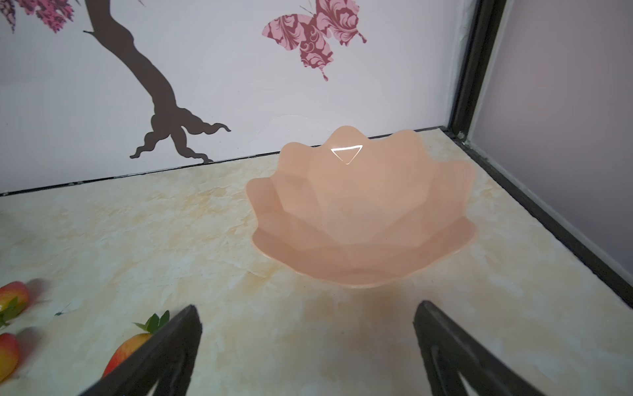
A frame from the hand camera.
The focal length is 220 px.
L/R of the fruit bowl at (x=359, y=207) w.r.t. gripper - right
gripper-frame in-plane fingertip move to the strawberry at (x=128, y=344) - left 16.5 cm / down 11.8 cm
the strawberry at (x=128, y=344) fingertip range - 21.0 cm
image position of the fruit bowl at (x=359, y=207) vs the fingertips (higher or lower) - higher
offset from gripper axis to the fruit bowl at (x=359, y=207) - right 7.2 cm / down 7.8 cm
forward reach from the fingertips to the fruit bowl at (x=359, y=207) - 22.3 cm
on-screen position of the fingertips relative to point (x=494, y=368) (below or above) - above
